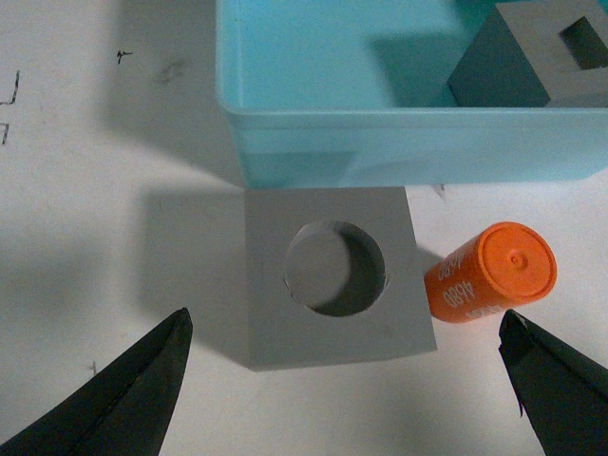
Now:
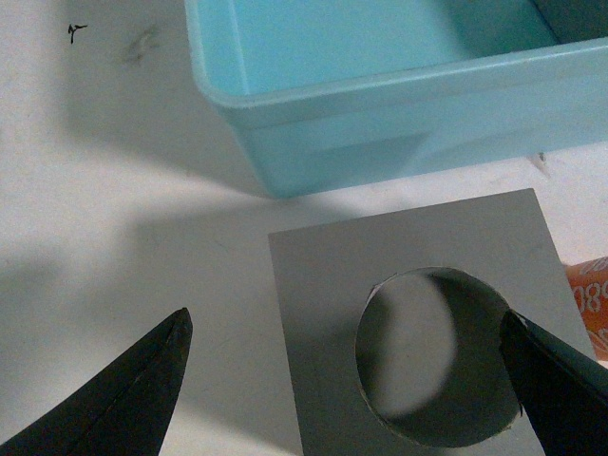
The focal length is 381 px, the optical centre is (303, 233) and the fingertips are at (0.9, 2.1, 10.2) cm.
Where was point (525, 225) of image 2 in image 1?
[396, 206]
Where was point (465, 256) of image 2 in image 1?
[357, 217]
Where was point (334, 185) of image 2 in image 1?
[293, 184]
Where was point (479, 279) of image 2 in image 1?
[364, 231]
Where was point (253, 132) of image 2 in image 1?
[244, 132]
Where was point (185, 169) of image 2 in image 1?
[189, 161]
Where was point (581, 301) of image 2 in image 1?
[442, 272]
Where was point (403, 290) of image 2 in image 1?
[322, 236]
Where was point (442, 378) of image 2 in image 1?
[338, 290]
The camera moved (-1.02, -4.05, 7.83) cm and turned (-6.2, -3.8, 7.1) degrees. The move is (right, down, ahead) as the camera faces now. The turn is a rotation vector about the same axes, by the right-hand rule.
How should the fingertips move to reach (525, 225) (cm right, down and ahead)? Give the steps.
In image 1: (396, 206)
Lens distortion: small
With the camera's turn undone = (396, 206) rotated by (6.2, 3.8, -7.1) degrees = (418, 150)
Parallax in x = 418 - 525 = -107 px
Pixels from centre = 418 - 303 = 115 px
Depth = (focal length * move right - pixels from centre * move ahead) / parallax = (381 * (-1.02) - 115 * 7.83) / (-107) = (-388.62 - 900.45) / (-107) = -1289.07 / (-107) = 12.0 cm
Right of the camera = (x - centre x) * depth / focal length = (525 - 303) * 12.0 / 381 = 7.0 cm
Down from the camera = (y - centre y) * depth / focal length = (225 - 233) * 12.0 / 381 = -0.3 cm
From the fingertips = (right, down, depth) - fingertips = (7.0, -0.3, 12.0) - (0.9, 2.1, 10.2) = (6.1, -2.4, 1.8) cm
Would the fingertips close on that exact spot? no
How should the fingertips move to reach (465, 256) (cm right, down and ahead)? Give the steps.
In image 1: (357, 217)
Lens distortion: small
With the camera's turn undone = (357, 217) rotated by (6.2, 3.8, -7.1) degrees = (379, 167)
Parallax in y = 167 - 256 = -89 px
Pixels from centre = 167 - 233 = -66 px
Depth = (focal length * move down - pixels from centre * move ahead) / parallax = (381 * (-4.05) - (-66) * 7.83) / (-89) = (-1543.05 - (-516.78)) / (-89) = -1026.27 / (-89) = 11.5 cm
Right of the camera = (x - centre x) * depth / focal length = (465 - 303) * 11.5 / 381 = 4.9 cm
Down from the camera = (y - centre y) * depth / focal length = (256 - 233) * 11.5 / 381 = 0.7 cm
From the fingertips = (right, down, depth) - fingertips = (4.9, 0.7, 11.5) - (0.9, 2.1, 10.2) = (4.0, -1.4, 1.3) cm
Would the fingertips close on that exact spot? no
